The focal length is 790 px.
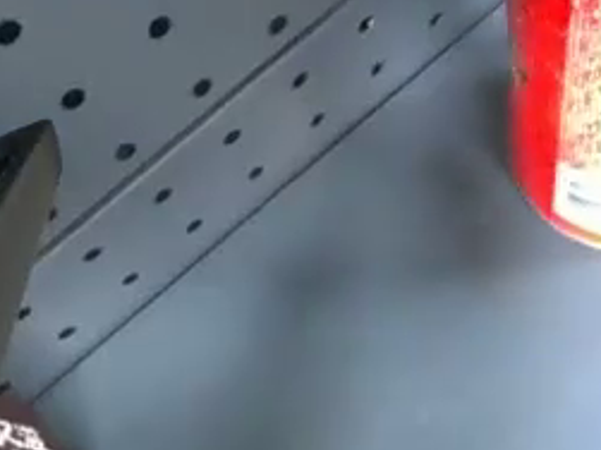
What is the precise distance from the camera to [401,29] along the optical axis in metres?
0.246

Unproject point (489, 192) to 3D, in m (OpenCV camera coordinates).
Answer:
(0.059, -0.011, 0.247)

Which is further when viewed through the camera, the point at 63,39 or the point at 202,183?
the point at 202,183

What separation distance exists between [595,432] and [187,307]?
0.127m

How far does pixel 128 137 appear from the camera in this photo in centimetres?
20.6

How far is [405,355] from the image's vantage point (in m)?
0.235

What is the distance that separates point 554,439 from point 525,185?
71 mm

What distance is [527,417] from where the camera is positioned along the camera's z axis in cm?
22.0

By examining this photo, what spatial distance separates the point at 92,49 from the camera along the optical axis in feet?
0.589

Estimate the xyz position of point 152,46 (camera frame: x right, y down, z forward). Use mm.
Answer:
(-36, -43, 190)

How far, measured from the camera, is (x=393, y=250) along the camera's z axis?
248 mm

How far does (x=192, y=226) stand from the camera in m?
0.254

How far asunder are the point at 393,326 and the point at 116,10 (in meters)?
0.122

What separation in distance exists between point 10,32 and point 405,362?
0.141m

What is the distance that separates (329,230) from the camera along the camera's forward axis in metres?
0.257

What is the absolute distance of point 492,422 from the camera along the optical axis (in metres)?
0.222

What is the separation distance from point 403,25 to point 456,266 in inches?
3.02

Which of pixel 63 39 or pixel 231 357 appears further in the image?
pixel 231 357

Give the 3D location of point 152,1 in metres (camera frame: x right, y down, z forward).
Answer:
(-0.034, -0.052, 0.180)

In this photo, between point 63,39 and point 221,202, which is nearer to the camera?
point 63,39

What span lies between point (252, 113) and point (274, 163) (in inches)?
1.08
